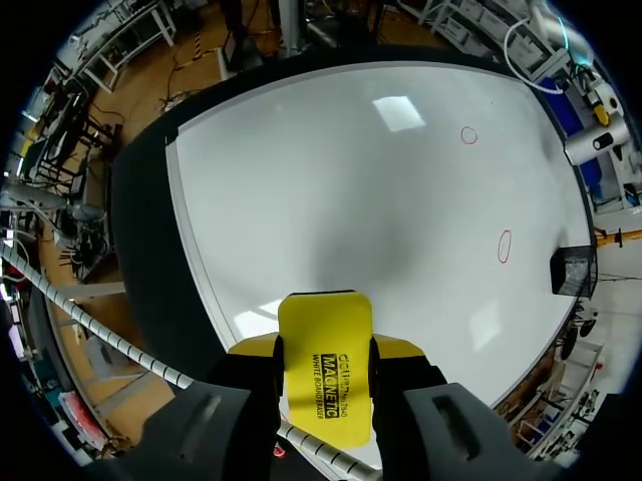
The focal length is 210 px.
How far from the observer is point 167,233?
0.189m

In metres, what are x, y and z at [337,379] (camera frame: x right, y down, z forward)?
(0.006, 0.067, 0.090)

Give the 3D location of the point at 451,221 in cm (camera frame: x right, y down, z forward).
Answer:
(14.0, -2.6, 20.5)

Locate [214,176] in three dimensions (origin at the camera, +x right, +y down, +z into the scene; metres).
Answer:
(-0.120, -0.074, 0.196)

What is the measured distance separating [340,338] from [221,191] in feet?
0.600

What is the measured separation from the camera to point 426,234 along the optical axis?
7.96 inches

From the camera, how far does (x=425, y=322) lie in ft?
0.642

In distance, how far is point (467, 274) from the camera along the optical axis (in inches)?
7.94

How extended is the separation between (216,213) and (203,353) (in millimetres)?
153

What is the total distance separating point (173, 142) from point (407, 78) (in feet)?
1.101

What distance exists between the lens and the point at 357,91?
21.2 centimetres

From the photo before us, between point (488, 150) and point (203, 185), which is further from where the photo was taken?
point (488, 150)

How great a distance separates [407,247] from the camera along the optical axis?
200 mm

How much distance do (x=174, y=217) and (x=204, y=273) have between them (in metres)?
0.075

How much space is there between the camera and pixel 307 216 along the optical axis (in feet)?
0.648

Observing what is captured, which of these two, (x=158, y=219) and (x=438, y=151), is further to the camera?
(x=438, y=151)

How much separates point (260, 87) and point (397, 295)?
0.973ft

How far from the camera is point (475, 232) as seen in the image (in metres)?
0.206

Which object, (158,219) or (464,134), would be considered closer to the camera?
(158,219)

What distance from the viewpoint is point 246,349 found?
8.3cm

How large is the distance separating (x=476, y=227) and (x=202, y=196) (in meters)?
0.315
